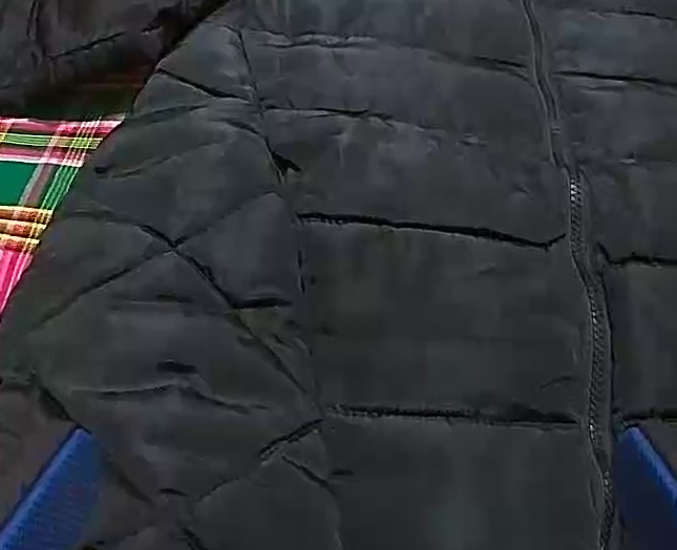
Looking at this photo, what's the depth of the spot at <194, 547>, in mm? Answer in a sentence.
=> The estimated depth of the spot at <194, 547> from the camera is 170 millimetres.
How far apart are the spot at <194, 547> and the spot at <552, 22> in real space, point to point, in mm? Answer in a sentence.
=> Between the spot at <194, 547> and the spot at <552, 22>, the distance is 376 millimetres.
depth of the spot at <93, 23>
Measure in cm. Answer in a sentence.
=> The estimated depth of the spot at <93, 23> from the camera is 34.0 centimetres.
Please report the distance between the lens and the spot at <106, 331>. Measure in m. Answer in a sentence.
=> Looking through the camera, the spot at <106, 331> is about 0.220 metres away.
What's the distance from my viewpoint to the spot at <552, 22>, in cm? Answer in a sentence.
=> From the viewpoint of this photo, the spot at <552, 22> is 38.8 centimetres away.
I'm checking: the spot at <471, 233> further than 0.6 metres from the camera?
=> no
